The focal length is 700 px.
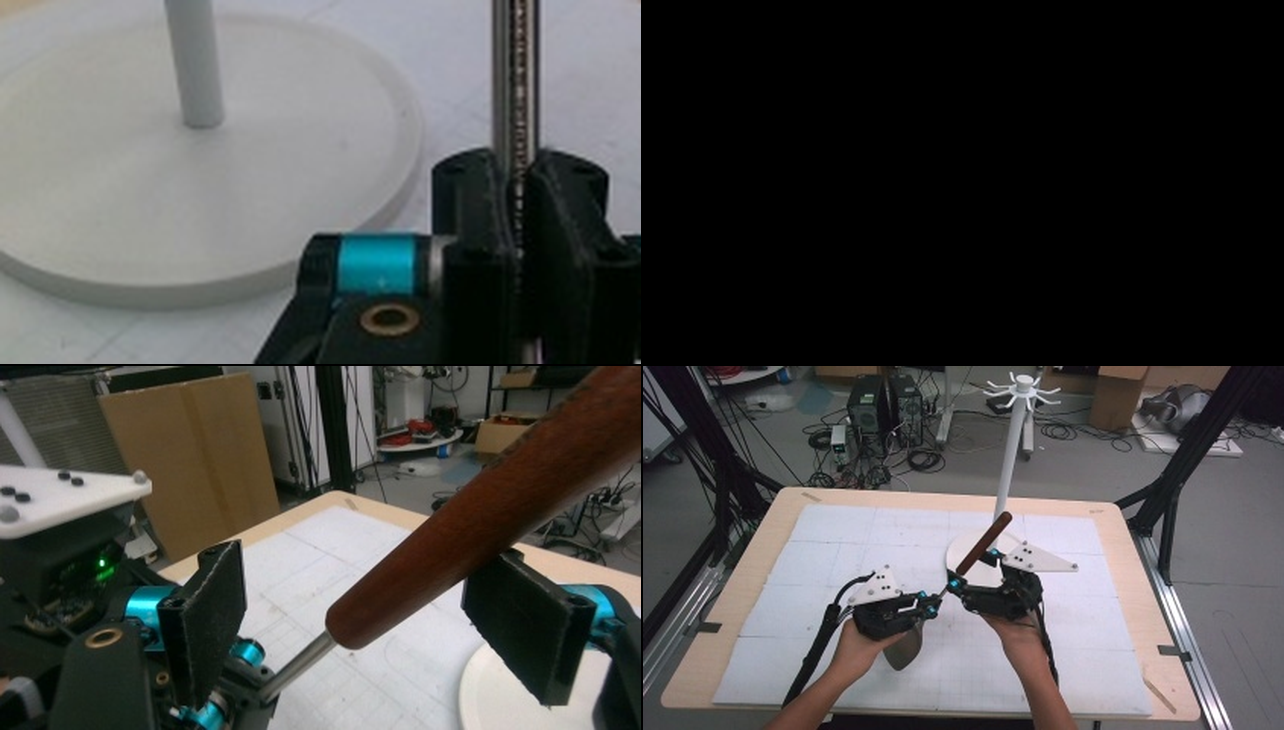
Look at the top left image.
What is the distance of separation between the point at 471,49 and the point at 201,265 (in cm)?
22.2

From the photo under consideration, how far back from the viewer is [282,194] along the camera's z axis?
0.992 feet

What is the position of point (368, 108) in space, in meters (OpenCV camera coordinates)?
(0.025, -0.037, 0.350)

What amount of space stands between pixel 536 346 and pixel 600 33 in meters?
0.390

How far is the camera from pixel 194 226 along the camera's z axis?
289 mm

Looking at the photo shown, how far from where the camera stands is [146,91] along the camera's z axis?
362 mm

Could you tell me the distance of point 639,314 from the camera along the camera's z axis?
70mm

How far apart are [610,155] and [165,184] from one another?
0.692ft

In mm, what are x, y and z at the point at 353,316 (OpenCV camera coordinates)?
(3, 13, 68)

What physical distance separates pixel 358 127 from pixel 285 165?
0.044 m

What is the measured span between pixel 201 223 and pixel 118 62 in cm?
13.1

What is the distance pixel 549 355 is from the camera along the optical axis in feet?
0.276

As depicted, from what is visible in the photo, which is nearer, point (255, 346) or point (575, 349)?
point (575, 349)

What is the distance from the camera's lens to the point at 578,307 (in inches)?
2.79

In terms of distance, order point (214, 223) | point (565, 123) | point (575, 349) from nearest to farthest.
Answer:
point (575, 349), point (214, 223), point (565, 123)

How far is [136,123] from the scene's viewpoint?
0.341m

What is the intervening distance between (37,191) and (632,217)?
0.838 feet

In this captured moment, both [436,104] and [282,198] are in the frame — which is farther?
[436,104]

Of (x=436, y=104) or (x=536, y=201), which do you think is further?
(x=436, y=104)

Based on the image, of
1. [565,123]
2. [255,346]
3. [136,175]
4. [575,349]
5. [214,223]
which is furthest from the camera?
[565,123]

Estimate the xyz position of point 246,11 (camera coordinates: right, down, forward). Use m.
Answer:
(-0.041, -0.100, 0.423)

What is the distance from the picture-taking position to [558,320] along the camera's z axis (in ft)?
0.259

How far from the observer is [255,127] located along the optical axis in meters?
0.339
